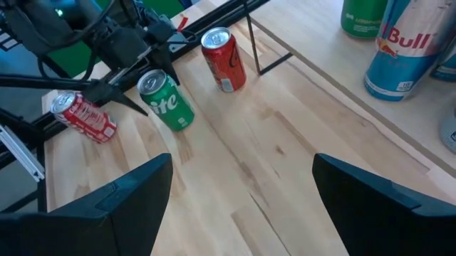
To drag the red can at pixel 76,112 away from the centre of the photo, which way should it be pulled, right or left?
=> Left.
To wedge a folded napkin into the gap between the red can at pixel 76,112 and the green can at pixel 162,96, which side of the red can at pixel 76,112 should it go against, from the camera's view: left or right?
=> Right.
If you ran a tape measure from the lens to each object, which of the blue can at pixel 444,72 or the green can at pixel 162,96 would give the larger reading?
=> The green can.
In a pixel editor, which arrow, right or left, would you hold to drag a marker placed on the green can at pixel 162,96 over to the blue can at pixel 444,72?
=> Right.
